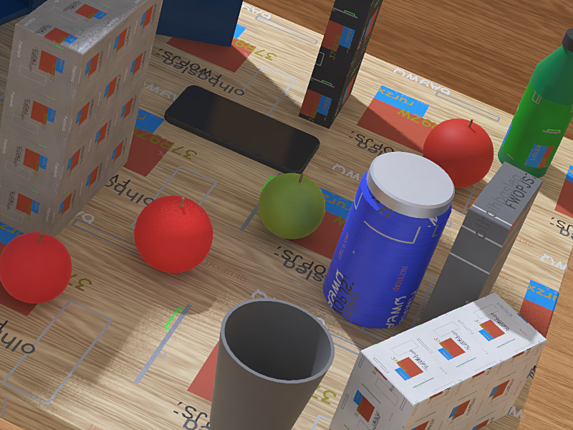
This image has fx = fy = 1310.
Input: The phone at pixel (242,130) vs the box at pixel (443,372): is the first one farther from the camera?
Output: Yes
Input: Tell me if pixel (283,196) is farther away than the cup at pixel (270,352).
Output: Yes
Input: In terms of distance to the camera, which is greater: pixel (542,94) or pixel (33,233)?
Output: Pixel (542,94)
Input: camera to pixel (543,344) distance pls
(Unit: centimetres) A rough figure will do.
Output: 110 centimeters
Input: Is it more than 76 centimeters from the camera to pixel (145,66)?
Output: Yes
